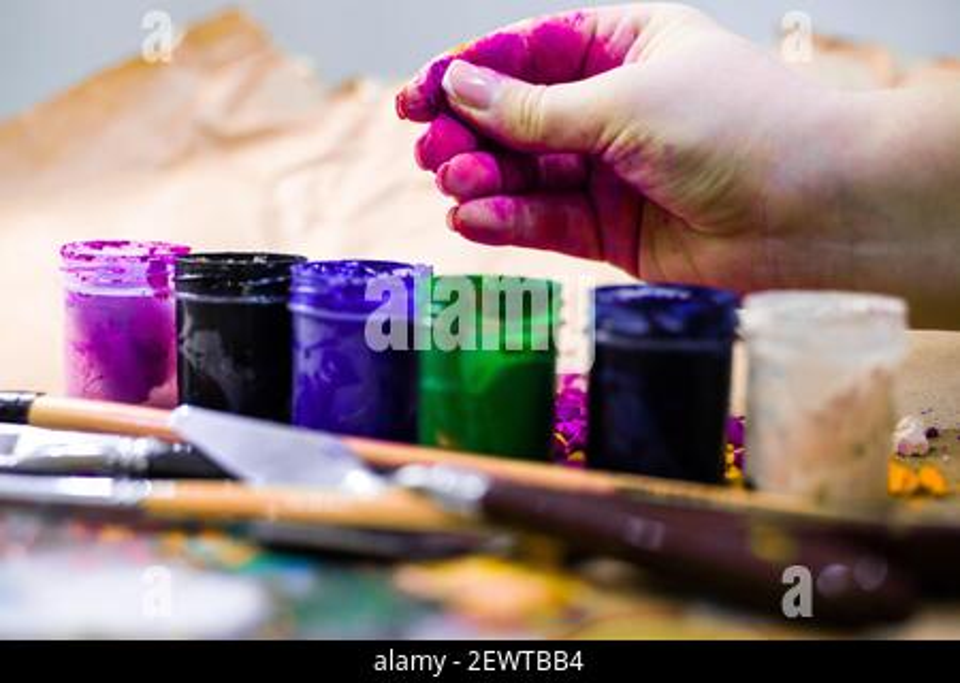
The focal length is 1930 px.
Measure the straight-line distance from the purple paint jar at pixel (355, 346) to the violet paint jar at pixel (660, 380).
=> It comes to 85 mm.
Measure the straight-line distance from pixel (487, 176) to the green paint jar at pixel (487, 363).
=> It comes to 156 mm.
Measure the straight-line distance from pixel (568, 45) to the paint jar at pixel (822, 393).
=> It comes to 225 mm.
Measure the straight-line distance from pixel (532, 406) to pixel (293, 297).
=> It comes to 75 mm.
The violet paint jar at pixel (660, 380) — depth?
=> Depth: 482 mm.
